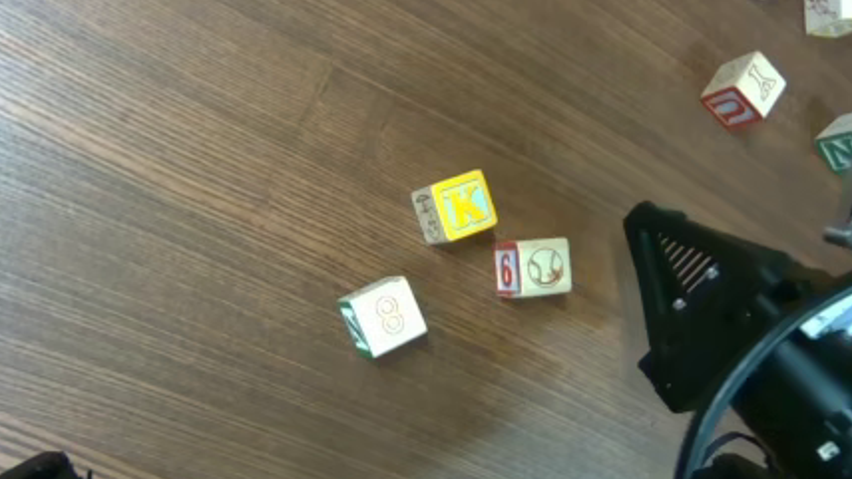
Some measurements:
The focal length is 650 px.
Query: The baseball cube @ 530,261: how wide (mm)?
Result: 28 mm
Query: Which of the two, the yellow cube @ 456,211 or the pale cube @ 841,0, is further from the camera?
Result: the pale cube
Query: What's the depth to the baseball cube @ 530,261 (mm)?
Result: 333 mm
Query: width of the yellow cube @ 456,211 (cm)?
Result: 3.7 cm
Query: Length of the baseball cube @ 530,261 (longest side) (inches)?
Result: 1.6 in
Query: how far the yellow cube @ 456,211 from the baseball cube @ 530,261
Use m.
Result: 0.047 m
